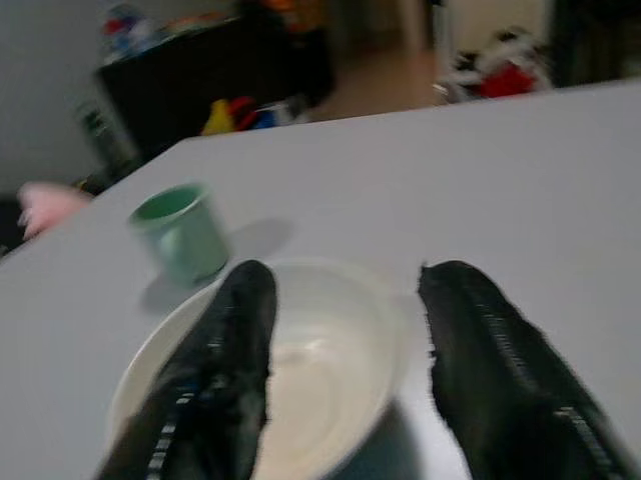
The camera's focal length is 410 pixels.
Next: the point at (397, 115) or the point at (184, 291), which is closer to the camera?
the point at (184, 291)
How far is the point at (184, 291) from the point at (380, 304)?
9.1 inches
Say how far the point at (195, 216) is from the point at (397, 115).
17.6 inches
